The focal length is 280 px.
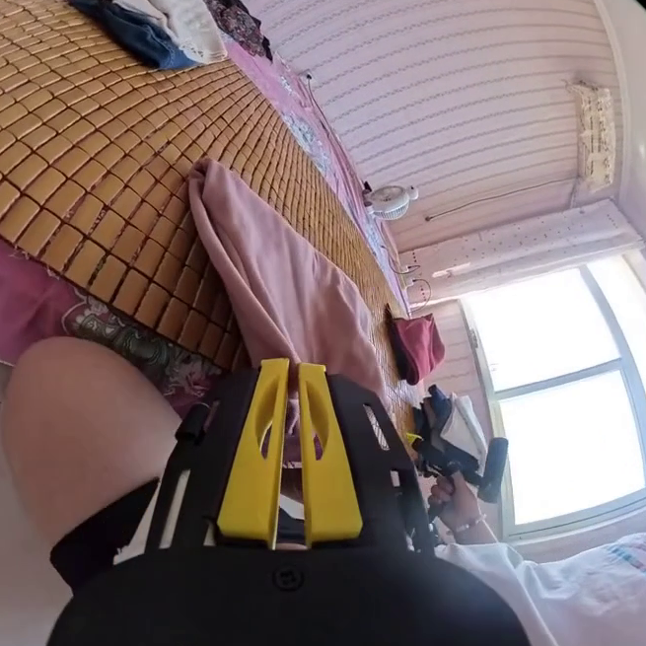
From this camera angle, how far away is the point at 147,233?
271 mm

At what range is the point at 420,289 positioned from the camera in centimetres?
267.8

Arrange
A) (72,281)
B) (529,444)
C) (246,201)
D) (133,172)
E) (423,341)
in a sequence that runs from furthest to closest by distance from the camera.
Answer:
(529,444) > (423,341) > (246,201) > (133,172) > (72,281)

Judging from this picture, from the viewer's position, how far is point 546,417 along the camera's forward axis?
6.200 feet

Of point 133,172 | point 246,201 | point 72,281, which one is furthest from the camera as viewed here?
point 246,201

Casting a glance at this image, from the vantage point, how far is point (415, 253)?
2.98 m

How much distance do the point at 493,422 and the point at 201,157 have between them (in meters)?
2.55

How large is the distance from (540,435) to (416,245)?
2.28m

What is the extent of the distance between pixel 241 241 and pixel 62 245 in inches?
7.92

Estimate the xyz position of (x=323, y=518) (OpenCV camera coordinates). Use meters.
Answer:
(0.001, 0.047, 0.057)

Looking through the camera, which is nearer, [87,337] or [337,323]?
[87,337]

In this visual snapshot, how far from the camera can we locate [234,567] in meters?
0.04

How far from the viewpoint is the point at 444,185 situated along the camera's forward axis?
94.74 inches

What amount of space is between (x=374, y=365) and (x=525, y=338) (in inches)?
100.46

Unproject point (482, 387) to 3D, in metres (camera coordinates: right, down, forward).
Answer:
(1.416, 0.520, 2.182)

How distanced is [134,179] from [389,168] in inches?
98.58

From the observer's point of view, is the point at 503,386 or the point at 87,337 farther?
the point at 503,386

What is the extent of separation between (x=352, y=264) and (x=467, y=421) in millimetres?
827

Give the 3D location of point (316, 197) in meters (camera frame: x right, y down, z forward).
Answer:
(-0.018, -0.419, 0.887)

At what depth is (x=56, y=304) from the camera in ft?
0.62

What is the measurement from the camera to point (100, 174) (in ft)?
0.74

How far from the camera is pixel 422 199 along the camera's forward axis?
8.378 ft

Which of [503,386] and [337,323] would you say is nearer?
[337,323]
